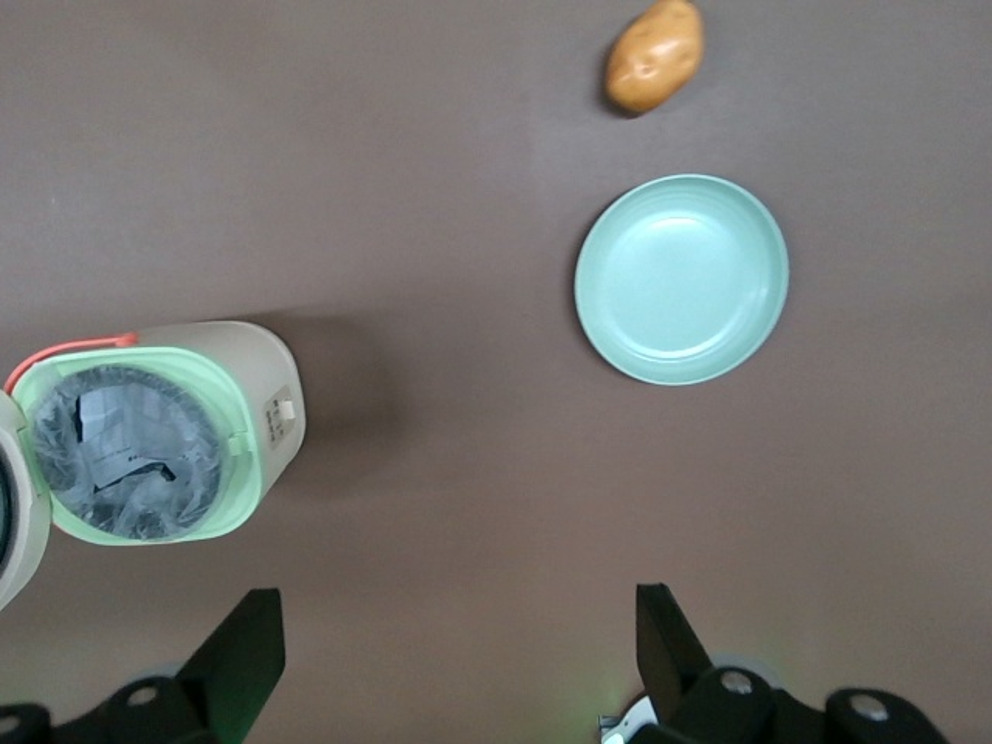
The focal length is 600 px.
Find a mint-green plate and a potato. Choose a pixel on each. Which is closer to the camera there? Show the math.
Mint-green plate: pixel (684, 262), depth: about 57.4 cm
Potato: pixel (656, 55), depth: about 48.3 cm
Depths: 48.3 < 57.4
Answer: potato
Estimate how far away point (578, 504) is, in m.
0.649
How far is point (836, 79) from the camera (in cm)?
53.7
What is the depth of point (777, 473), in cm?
63.8
